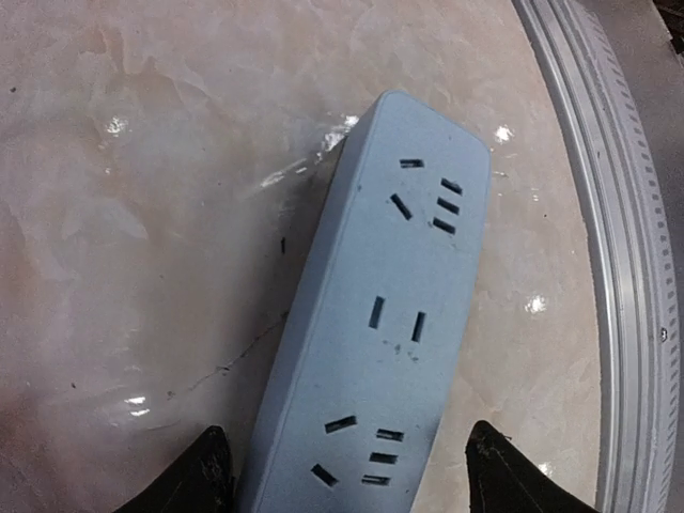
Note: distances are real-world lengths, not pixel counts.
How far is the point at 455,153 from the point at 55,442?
0.476ft

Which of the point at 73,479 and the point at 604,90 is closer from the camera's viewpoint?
the point at 73,479

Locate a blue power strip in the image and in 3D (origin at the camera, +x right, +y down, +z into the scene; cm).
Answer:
[385,321], at (1.0, 1.5, 8.7)

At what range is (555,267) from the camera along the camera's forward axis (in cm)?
15.9

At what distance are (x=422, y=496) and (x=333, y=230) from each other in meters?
0.10

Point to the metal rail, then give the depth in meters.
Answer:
[610, 268], 0.179 meters

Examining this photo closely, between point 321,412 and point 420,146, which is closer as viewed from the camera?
point 321,412

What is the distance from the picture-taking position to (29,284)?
3.19 inches

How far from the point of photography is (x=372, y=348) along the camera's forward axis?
8.5 cm

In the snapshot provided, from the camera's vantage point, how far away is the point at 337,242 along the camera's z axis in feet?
0.28

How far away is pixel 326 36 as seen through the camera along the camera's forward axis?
0.13 m

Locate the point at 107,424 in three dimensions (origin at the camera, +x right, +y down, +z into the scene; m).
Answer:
(-0.066, 0.047, 0.085)

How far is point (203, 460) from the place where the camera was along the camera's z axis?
0.08 metres

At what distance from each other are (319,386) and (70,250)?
7.8 cm

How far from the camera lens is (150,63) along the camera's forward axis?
0.10 meters

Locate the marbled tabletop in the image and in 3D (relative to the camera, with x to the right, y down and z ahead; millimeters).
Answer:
(128,213), at (-61, -12, 95)

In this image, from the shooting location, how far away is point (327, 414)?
0.257 feet

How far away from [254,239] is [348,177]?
35 mm

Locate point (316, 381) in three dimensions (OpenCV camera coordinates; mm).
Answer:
(-6, 27, 79)

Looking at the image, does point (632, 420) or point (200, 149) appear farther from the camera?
point (632, 420)
